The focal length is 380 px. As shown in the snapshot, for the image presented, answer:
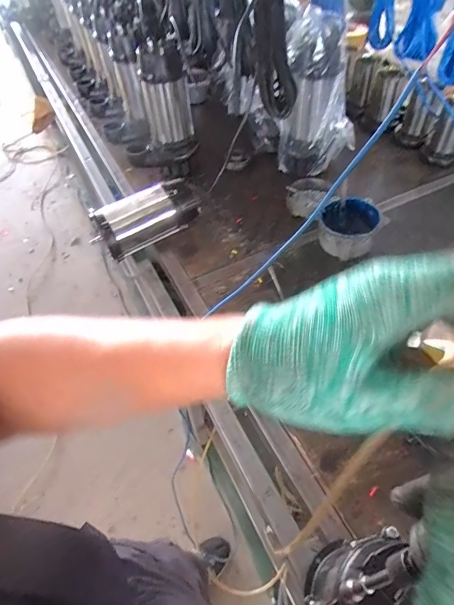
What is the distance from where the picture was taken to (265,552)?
1.228m

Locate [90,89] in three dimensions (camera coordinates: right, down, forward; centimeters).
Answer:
(-54.3, -84.9, 150.0)

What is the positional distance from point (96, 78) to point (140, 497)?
1597 mm

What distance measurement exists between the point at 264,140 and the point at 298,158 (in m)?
0.185

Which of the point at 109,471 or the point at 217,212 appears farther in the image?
the point at 109,471

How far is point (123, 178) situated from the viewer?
4.111 ft

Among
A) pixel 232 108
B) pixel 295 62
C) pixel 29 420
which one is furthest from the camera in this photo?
pixel 295 62

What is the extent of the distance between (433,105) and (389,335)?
1.280 meters

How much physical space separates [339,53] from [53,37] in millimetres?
1697

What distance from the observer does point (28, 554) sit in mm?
226

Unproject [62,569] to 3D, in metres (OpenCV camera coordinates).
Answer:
(-0.104, 0.169, 0.239)

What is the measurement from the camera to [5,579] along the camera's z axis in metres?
0.204

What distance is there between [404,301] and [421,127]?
130.2cm

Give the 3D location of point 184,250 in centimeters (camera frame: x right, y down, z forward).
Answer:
(-11.6, -14.1, 102.7)

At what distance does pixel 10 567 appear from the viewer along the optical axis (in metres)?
0.211

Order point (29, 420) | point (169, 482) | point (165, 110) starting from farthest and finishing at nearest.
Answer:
1. point (169, 482)
2. point (165, 110)
3. point (29, 420)

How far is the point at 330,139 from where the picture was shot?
110.6 cm

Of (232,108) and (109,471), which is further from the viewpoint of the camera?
(109,471)

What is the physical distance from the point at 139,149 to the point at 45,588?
3.664 ft

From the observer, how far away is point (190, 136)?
115.7 centimetres

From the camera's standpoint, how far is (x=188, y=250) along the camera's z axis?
40.45 inches

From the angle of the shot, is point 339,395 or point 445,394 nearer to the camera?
point 445,394

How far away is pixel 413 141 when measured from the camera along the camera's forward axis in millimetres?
1244
